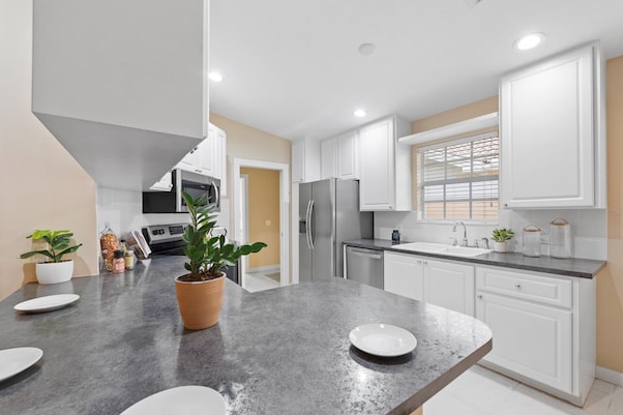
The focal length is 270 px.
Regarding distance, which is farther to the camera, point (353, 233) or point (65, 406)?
point (353, 233)

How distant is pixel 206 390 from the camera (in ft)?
1.78

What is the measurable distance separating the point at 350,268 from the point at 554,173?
2.18 metres

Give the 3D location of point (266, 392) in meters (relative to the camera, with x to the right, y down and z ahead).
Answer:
(-0.09, 0.39, 0.56)

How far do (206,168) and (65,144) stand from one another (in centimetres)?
215

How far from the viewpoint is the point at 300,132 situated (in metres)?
4.11

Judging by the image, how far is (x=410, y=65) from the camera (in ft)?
7.55

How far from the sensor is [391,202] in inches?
128

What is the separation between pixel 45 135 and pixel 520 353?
11.0 ft

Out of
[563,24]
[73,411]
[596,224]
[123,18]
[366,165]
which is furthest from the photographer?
[366,165]

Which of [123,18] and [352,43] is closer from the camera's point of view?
[123,18]

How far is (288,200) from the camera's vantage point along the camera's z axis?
14.9 feet

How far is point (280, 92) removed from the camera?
300cm

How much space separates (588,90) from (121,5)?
2.64 m

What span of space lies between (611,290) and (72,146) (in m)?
3.26

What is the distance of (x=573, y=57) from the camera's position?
188 cm

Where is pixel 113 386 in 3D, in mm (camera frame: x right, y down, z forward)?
(-424, 384, 588)

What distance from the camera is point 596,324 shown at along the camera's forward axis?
2.01 metres

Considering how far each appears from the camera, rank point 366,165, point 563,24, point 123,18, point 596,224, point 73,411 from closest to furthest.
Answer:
point 73,411 → point 123,18 → point 563,24 → point 596,224 → point 366,165

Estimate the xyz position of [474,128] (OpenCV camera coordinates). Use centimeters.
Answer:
(167, -80, 273)

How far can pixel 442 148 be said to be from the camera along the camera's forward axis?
3138 millimetres

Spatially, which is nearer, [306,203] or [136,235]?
[136,235]

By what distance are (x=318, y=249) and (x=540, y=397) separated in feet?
8.37
